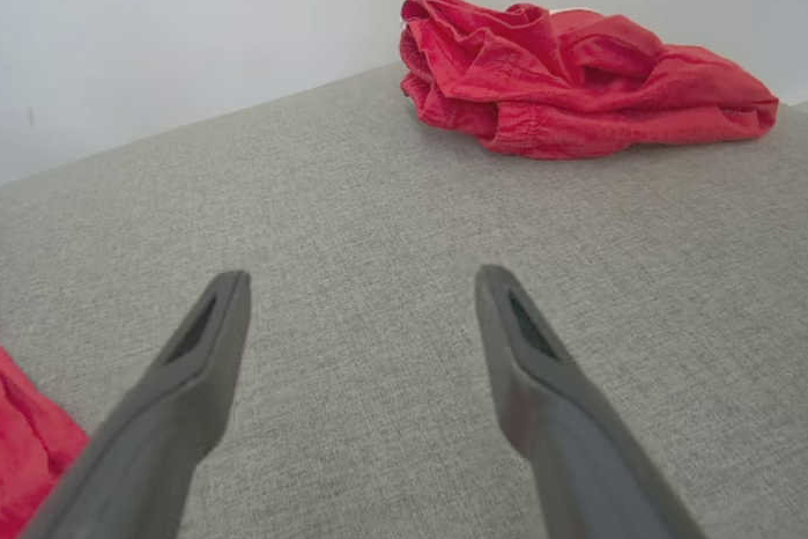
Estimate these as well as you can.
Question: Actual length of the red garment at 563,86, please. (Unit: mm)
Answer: 189 mm.

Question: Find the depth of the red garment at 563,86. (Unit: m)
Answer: 0.262 m.

